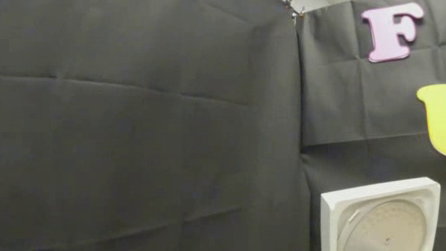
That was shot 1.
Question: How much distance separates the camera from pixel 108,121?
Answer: About 24.8 inches.

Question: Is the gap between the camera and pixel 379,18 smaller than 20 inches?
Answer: No.

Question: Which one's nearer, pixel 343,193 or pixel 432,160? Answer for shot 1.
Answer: Pixel 343,193.

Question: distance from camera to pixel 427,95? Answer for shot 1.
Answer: About 29.5 inches.

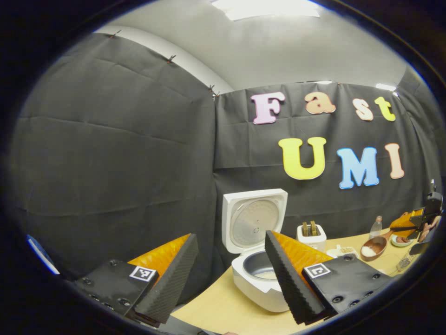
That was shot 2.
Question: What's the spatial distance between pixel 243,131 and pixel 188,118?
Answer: About 17.5 inches.

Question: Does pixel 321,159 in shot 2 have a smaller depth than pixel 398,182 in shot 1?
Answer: No.

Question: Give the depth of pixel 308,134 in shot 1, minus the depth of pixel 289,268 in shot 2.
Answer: 40.6 inches.

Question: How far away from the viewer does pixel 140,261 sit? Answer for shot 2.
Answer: About 3.0 inches.

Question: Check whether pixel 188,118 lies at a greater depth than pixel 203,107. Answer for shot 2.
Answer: No.

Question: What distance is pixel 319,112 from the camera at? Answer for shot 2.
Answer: About 34.5 inches.

